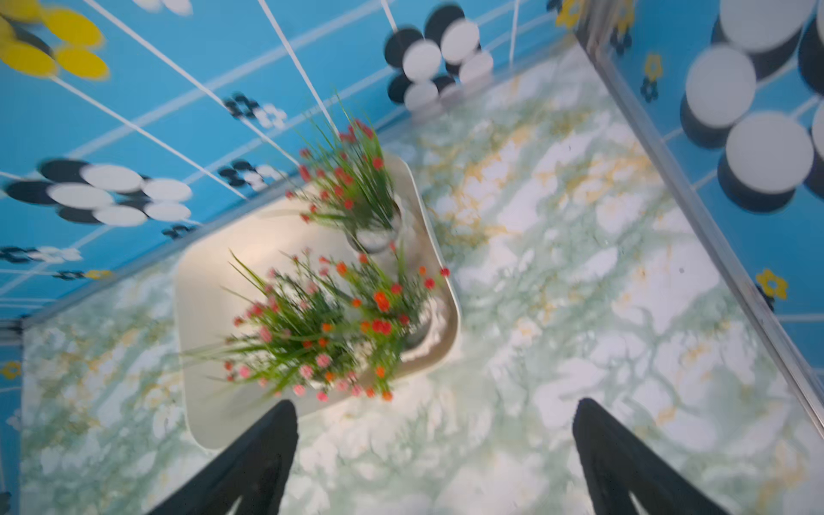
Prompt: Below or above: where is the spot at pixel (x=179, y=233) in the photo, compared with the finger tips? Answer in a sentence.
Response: In the photo, the spot at pixel (x=179, y=233) is above the finger tips.

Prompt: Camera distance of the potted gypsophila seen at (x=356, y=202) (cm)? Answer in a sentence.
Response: The potted gypsophila seen at (x=356, y=202) is at a depth of 31.4 centimetres.

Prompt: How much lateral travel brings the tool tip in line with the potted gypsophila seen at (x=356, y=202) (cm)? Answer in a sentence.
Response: The left/right gap between the gripper fingers and the potted gypsophila seen at (x=356, y=202) measures 7.7 centimetres to the left.

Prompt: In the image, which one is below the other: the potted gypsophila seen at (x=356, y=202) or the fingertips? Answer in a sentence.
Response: The fingertips appear below the potted gypsophila seen at (x=356, y=202) in the image.

